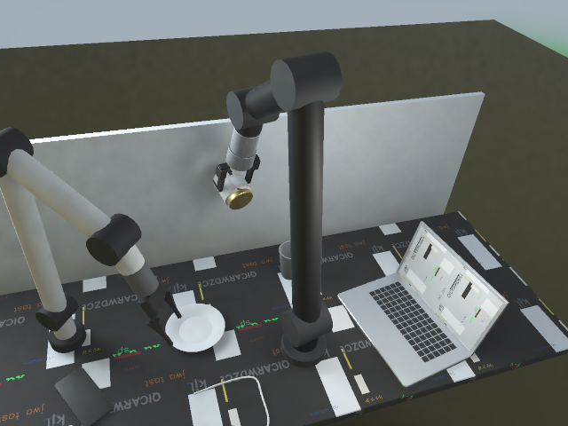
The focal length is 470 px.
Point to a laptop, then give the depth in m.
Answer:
(425, 310), 1.382 m

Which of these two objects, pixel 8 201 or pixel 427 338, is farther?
pixel 427 338

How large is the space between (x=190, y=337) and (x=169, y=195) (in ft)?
1.408

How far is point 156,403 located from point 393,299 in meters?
0.719

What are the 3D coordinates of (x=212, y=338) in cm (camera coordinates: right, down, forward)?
(-19.3, 34.0, 127.2)

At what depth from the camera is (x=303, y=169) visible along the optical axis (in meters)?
0.931

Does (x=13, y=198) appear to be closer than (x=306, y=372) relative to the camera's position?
Yes

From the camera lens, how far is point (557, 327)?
1.371m

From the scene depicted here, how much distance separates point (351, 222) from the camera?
1.752m

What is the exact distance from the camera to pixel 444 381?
4.001 feet

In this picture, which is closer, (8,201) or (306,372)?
(8,201)

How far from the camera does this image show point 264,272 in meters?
1.481

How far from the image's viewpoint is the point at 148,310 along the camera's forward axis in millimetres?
935

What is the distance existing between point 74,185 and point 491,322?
1173mm

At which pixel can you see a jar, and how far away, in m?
(234, 190), 1.330 m

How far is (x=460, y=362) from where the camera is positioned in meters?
1.261

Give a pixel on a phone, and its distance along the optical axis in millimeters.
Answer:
(83, 398), 1128 millimeters

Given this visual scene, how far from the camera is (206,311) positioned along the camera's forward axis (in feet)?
4.397

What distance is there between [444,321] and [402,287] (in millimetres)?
163

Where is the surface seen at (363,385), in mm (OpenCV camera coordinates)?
(202, 440, 1199)
